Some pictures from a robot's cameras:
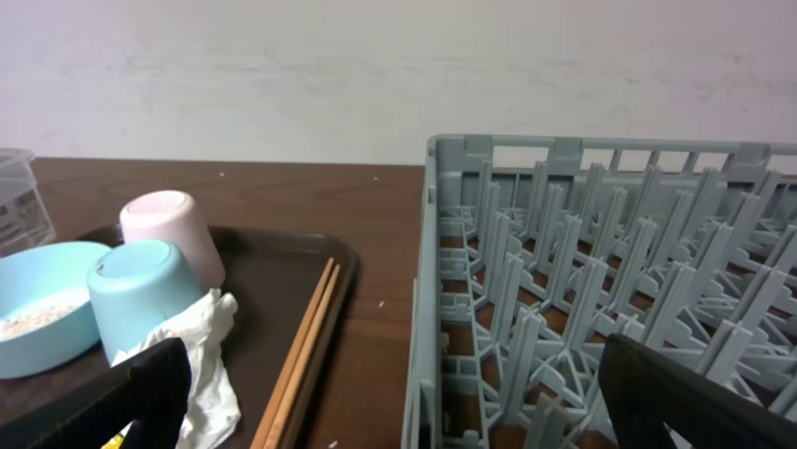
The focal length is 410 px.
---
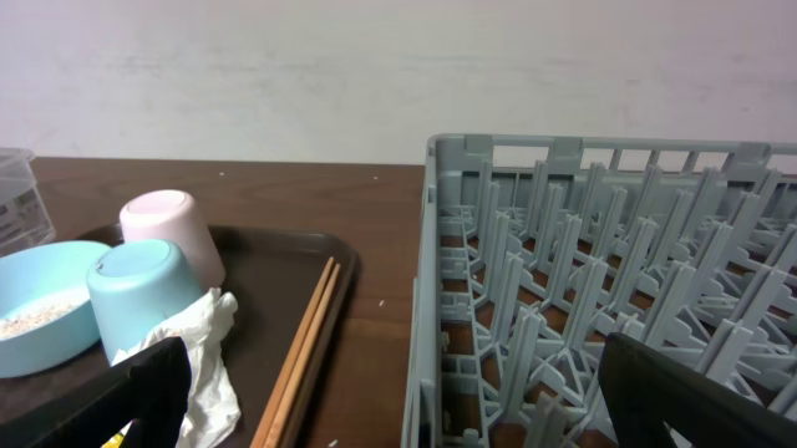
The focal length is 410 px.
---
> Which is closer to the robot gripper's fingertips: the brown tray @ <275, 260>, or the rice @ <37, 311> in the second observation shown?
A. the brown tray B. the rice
A.
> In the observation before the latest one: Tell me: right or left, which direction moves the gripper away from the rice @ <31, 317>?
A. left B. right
B.
